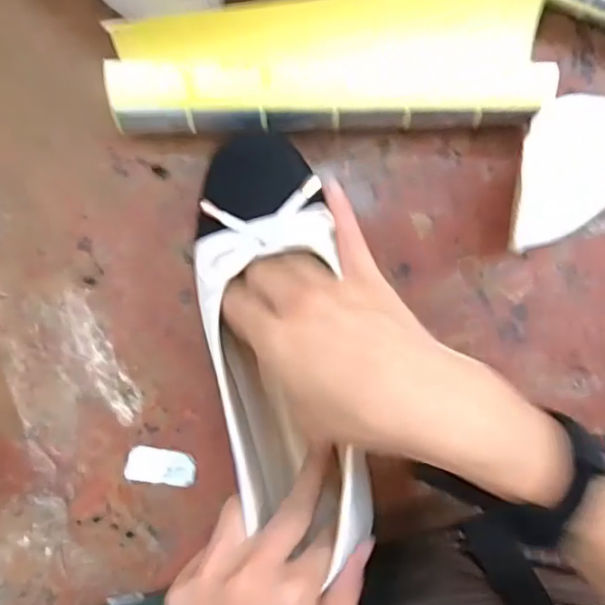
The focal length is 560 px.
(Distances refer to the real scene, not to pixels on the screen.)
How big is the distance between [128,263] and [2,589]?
211mm

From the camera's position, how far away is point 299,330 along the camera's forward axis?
0.26 meters

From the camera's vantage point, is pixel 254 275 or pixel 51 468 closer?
pixel 254 275

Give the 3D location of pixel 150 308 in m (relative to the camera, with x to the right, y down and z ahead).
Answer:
(-0.092, 0.004, 0.347)

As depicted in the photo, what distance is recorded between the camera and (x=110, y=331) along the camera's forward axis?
348mm

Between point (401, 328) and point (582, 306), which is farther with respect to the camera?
point (582, 306)

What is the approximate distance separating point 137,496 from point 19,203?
191 mm

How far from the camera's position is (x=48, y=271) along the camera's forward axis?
345 mm

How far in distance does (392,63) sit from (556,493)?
0.24 metres

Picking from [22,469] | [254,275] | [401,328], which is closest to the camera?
[401,328]

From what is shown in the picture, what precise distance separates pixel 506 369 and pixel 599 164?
5.45 inches

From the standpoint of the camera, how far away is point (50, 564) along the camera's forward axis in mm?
341

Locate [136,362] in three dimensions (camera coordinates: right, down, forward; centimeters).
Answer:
(-10.0, 3.7, 34.5)

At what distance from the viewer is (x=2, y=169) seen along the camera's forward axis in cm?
35.1

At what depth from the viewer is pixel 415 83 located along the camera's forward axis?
0.33 metres

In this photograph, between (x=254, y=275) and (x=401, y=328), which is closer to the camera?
(x=401, y=328)

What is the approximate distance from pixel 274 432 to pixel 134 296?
119 mm

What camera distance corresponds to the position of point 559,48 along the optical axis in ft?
1.16

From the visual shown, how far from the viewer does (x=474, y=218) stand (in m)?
0.35

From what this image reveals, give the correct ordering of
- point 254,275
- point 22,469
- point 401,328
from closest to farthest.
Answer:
point 401,328, point 254,275, point 22,469

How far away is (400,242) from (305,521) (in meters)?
0.18

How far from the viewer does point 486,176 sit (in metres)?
0.35

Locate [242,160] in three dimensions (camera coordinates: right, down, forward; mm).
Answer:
(-33, -81, 325)
